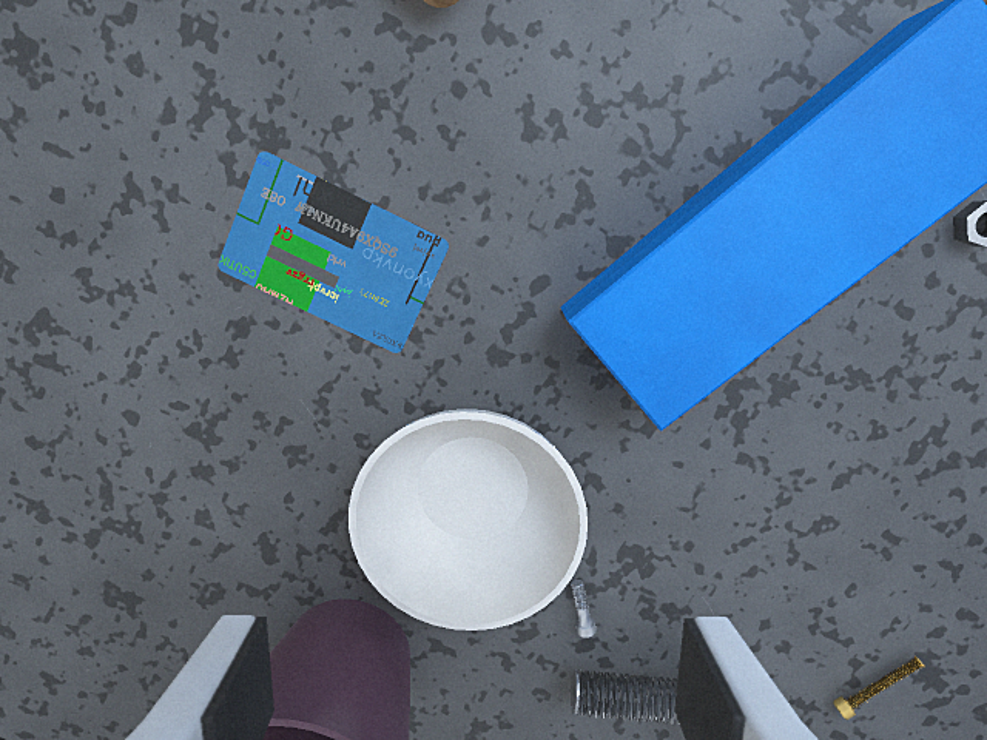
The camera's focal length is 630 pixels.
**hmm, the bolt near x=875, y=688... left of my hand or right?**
Looks like right.

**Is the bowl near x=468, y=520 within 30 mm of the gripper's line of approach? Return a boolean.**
false

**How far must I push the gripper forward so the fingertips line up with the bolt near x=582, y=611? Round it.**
Still 15 cm.

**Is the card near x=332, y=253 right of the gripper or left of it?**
Left, I think.

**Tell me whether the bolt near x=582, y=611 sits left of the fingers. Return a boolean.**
false

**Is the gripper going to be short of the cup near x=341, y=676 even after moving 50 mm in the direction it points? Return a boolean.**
true

